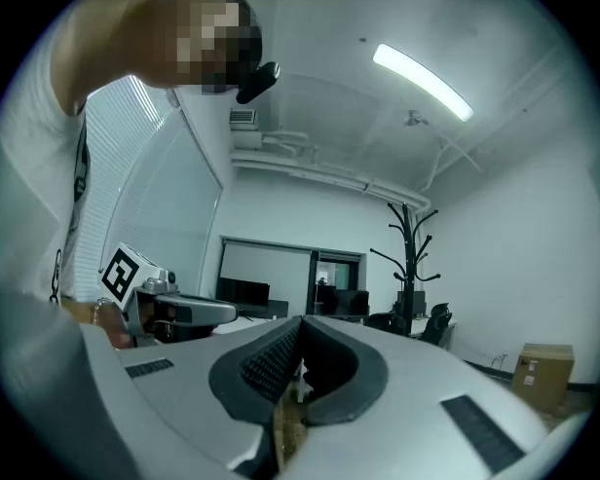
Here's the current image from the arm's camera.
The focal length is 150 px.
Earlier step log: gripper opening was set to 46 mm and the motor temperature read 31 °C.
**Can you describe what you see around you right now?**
I'm in a white-walled room with pipes along the ceiling and a long bright light overhead. A person in a light top is on the left, near a gripper device with a black and white marker on it. Further back there are dark monitors, chairs and a black stand with many hooks, and a cardboard box sits on the right.

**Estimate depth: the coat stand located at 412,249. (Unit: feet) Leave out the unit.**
2.1

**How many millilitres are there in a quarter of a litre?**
250 millilitres

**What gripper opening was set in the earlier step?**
The gripper opening was set to 46 mm.

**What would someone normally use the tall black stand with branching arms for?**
Hanging coats and hats

